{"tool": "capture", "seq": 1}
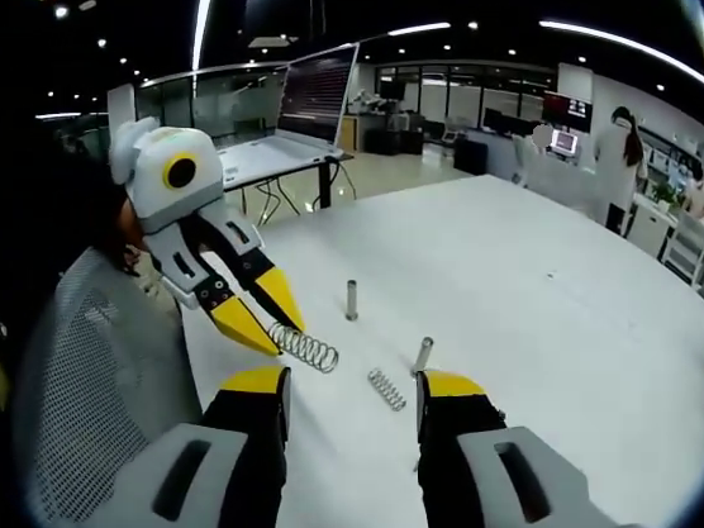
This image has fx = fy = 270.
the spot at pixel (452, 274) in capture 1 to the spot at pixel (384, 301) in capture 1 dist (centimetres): 14.1
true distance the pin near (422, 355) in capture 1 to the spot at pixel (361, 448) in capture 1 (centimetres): 11.0
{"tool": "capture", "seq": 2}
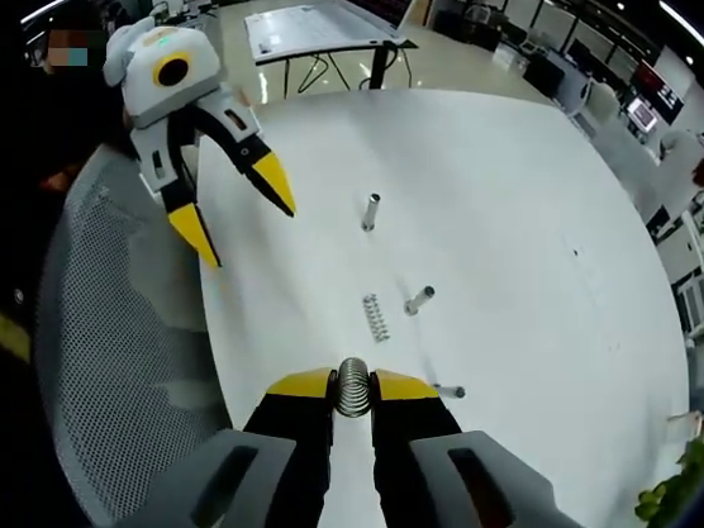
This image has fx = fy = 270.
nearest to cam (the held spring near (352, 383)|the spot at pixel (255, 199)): held spring near (352, 383)
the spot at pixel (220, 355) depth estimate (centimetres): 25.5
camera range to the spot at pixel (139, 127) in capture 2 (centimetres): 13.4
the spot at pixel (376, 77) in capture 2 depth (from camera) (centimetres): 59.7
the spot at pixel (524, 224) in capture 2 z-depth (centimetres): 38.0
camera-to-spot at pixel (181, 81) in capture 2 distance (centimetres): 12.7
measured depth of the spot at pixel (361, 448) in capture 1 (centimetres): 20.6
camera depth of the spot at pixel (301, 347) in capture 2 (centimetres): 27.0
